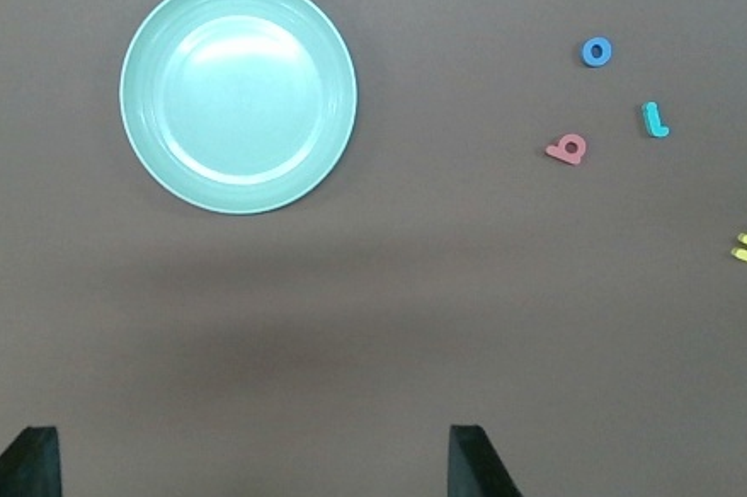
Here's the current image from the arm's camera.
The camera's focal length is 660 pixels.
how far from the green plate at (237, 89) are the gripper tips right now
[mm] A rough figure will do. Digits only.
435

